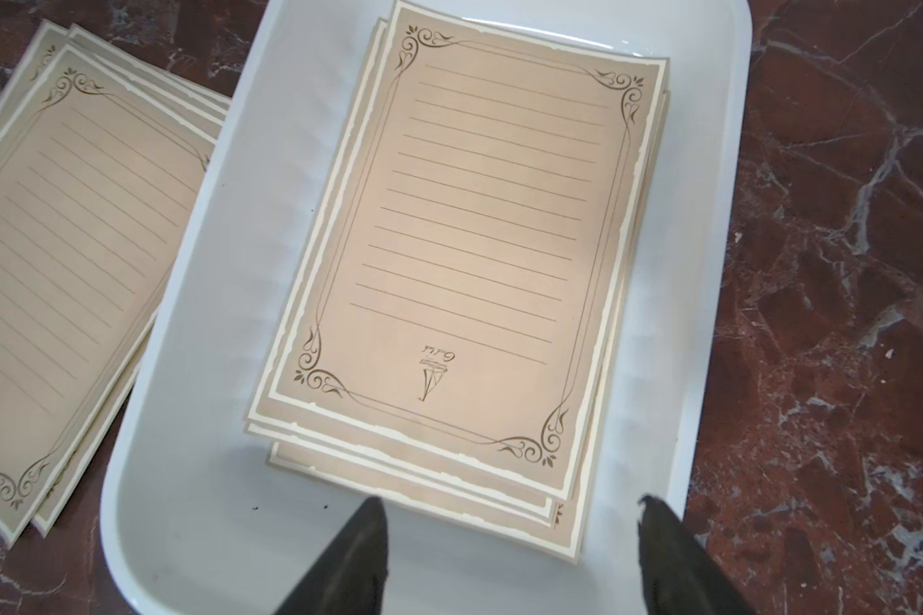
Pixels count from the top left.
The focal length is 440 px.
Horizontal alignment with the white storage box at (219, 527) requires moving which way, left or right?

left

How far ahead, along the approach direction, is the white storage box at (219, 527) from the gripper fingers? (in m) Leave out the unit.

0.088

